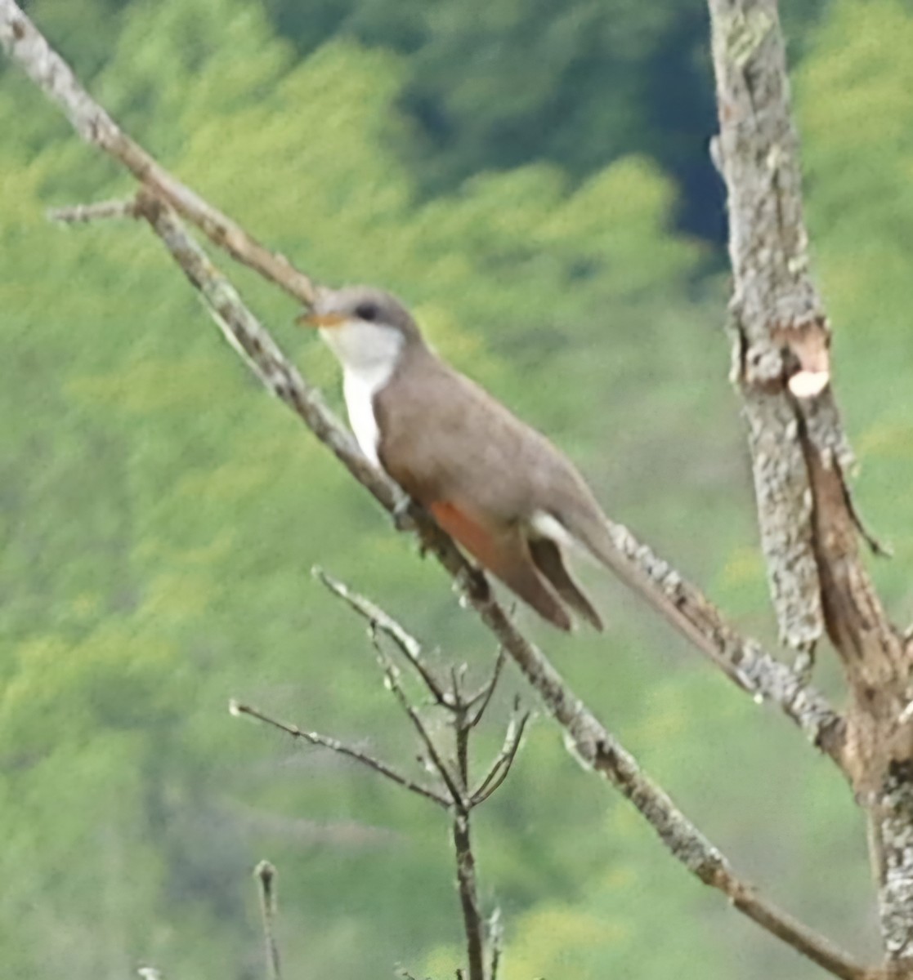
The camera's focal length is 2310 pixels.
**Question:** In this picture, how far from the camera is the perched bird? In meters, please. Roughly is fine.
**Answer:** 1.1 meters

**Question:** Depth of the bare diagonal branch seen at <342, 751> from the viewer? In meters, please. Roughly is fine.
**Answer:** 1.1 meters

**Question:** Depth of pixel <572, 825> from the viewer? In meters, please. Roughly is fine.
**Answer:** 1.3 meters

**Question:** Which is more close to camera, pixel <483, 479> or pixel <26, 695>?
**Answer:** Pixel <483, 479>

